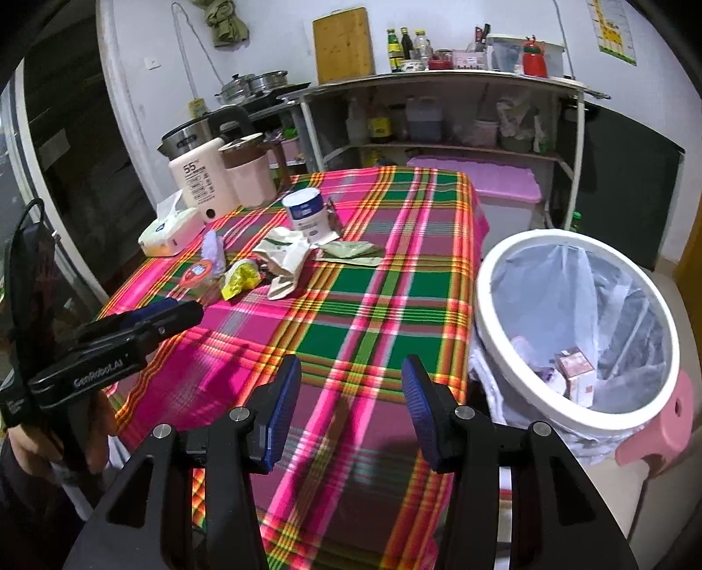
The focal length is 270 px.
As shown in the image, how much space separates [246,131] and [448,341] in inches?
20.87

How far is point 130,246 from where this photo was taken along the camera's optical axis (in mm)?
1898

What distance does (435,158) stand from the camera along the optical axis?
1.021m

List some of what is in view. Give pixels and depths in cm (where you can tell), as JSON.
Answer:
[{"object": "white-rimmed bin", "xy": [540, 235], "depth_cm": 25.1}, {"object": "metal shelf", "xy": [438, 74], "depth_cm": 60.1}, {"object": "small carton", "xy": [575, 373], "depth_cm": 21.3}, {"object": "purple-lidded box", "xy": [492, 184], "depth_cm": 77.1}, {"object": "pink stool", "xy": [663, 425]}]

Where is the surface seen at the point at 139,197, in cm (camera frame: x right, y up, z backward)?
(-195.0, 91.2, -184.1)

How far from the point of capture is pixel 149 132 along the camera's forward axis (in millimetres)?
886

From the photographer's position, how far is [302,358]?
210 millimetres

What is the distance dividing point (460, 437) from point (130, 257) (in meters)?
2.790

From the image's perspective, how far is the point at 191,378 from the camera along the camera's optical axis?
0.697 ft

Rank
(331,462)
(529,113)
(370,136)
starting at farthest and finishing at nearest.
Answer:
1. (370,136)
2. (529,113)
3. (331,462)

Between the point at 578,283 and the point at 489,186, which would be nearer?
the point at 578,283

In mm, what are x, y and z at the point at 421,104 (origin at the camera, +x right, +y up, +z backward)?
(311, 813, -909)

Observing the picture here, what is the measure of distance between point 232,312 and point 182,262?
0.209m

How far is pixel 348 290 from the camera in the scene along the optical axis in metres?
0.257

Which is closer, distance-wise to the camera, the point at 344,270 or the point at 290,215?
the point at 344,270

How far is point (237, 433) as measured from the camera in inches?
2.67

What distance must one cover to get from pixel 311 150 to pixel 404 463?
3.659 feet

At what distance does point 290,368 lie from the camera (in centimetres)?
10.7
